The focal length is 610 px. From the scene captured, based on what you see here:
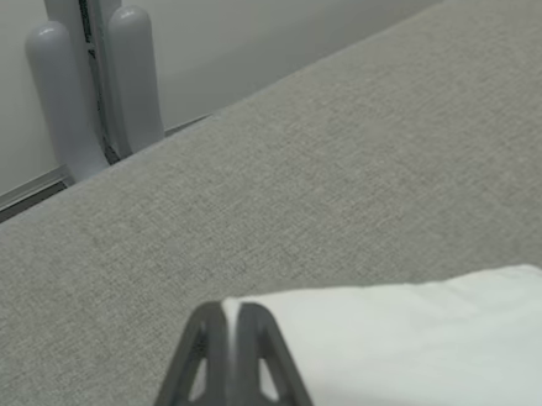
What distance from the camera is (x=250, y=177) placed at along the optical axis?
0.26 m

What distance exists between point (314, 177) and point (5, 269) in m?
0.13

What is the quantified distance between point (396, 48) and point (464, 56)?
35 mm

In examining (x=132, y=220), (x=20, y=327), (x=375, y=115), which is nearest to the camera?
(x=20, y=327)

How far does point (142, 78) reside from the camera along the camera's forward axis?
537 millimetres

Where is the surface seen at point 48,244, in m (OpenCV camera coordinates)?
(-0.085, 0.016, 0.228)

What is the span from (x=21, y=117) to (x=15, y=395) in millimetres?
380

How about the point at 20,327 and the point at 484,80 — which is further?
the point at 484,80

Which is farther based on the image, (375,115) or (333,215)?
(375,115)

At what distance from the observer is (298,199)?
0.816 feet

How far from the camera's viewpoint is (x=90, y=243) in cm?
22.9

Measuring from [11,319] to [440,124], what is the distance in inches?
7.91

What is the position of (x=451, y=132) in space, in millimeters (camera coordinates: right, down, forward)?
(81, -31, 282)

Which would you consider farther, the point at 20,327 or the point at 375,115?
the point at 375,115

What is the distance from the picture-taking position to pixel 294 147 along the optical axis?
0.886 ft

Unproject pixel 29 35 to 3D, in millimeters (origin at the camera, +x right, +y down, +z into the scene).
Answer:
(-188, -130, 478)

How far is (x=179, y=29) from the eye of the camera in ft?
1.83

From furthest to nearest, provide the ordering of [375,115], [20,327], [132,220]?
1. [375,115]
2. [132,220]
3. [20,327]

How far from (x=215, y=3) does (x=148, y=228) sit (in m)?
0.38

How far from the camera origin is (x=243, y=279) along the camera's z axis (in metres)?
0.22

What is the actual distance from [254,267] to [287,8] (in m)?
0.45

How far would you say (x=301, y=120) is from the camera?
0.28 metres

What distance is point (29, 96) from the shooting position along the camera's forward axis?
0.51 metres
